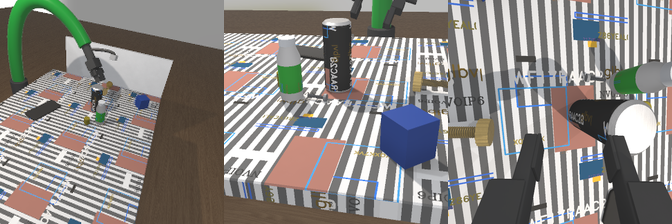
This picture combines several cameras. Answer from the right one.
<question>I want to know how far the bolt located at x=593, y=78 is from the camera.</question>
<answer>About 239 millimeters.</answer>
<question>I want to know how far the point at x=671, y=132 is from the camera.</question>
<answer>About 302 millimeters.</answer>
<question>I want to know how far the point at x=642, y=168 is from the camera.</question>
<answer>About 293 millimeters.</answer>
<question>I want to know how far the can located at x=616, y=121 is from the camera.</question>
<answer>About 116 millimeters.</answer>
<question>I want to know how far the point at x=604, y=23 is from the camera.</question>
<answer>About 245 millimeters.</answer>
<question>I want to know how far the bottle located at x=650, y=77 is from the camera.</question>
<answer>About 172 millimeters.</answer>
